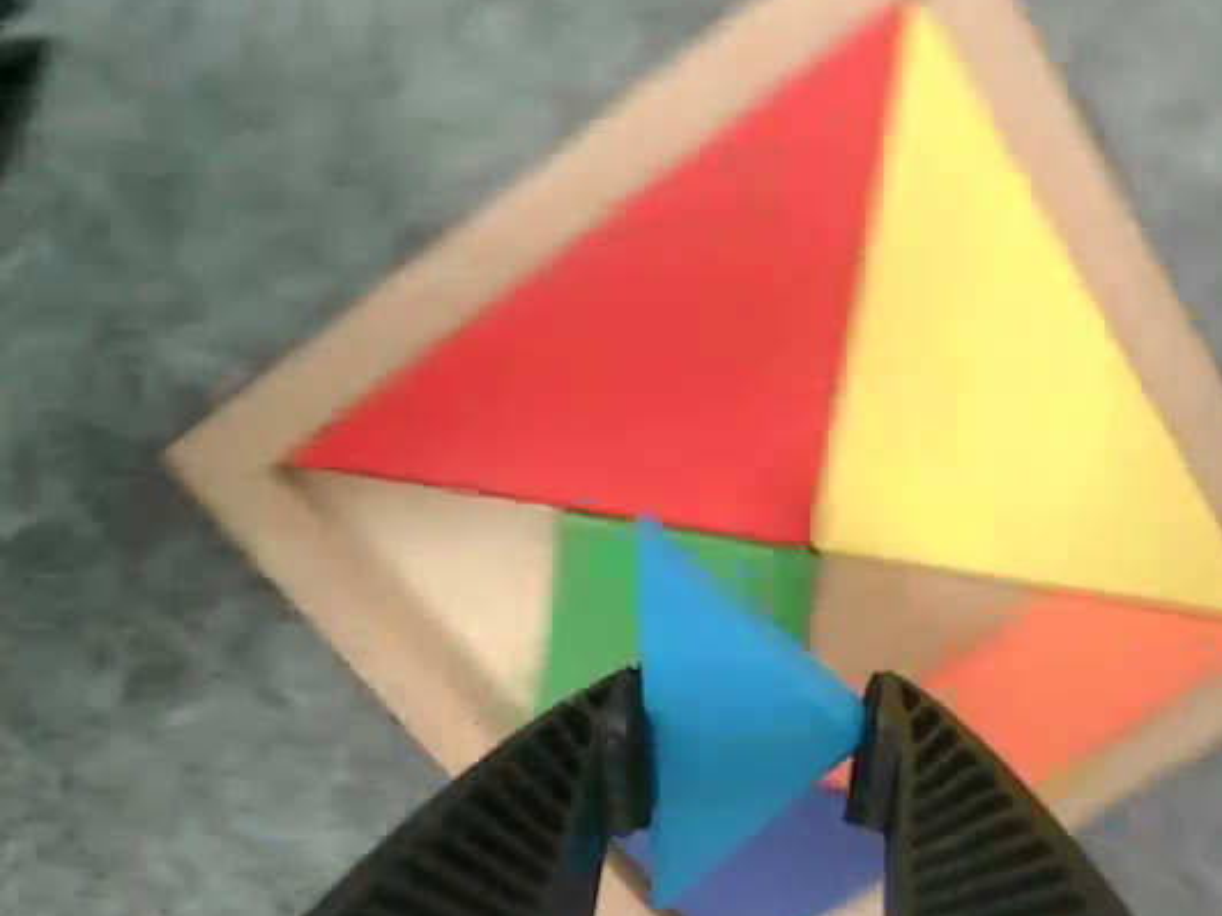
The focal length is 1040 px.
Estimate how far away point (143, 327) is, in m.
0.140
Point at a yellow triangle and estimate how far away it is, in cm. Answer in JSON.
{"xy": [999, 443], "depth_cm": 14.0}
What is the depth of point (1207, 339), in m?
0.149
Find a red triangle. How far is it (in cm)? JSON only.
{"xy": [657, 378], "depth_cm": 13.4}
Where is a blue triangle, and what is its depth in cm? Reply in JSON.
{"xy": [749, 714], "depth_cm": 11.3}
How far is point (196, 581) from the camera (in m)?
0.149
